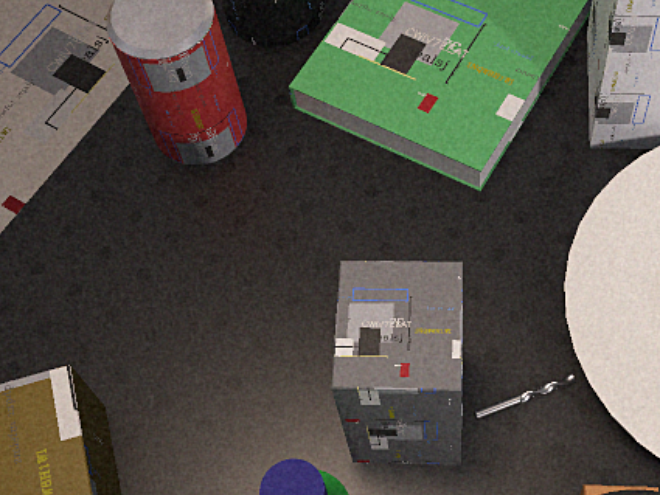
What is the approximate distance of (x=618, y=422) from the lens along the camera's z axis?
63.8 cm

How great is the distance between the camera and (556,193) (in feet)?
2.364

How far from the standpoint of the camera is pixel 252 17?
77.6cm

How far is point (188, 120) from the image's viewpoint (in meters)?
0.712

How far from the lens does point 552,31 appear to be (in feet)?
2.477

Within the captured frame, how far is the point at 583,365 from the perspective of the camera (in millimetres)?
635

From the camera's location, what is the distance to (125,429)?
672 millimetres

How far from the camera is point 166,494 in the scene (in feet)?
2.127

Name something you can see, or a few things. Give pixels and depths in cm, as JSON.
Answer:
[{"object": "can", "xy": [179, 67], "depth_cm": 66.8}]
